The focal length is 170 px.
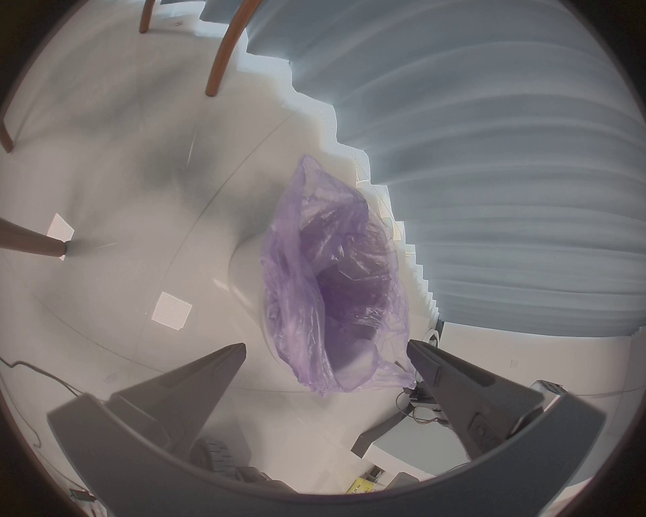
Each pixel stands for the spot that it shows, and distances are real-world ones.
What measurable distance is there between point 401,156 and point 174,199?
2.061 feet

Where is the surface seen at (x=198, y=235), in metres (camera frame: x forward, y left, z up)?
(0.282, 0.232, 0.045)

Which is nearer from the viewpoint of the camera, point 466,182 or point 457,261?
point 466,182

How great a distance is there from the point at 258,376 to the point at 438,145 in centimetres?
80.2

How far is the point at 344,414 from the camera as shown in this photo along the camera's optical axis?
613mm

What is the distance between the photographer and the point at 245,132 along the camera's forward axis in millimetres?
322

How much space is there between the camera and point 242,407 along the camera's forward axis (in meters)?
0.322

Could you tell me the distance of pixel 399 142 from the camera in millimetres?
470

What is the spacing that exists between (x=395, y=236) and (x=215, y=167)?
2.563 feet

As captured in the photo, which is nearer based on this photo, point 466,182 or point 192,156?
point 192,156

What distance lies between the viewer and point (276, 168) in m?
0.385

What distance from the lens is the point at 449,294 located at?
1111 millimetres

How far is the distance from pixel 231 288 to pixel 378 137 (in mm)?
615

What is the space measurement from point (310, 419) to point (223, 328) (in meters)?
0.460

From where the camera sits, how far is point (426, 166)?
18.20 inches

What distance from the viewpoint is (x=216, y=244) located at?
0.306 meters

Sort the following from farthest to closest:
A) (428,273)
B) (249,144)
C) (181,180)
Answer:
(428,273), (249,144), (181,180)

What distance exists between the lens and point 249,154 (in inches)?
13.24

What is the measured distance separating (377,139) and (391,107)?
155 mm

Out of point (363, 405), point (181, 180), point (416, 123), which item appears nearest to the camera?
point (181, 180)

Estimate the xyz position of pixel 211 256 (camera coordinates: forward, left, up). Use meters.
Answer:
(0.299, 0.214, 0.004)

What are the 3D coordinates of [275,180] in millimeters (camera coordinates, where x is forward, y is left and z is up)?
(385, 114, 187)

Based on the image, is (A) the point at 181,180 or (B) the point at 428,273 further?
(B) the point at 428,273
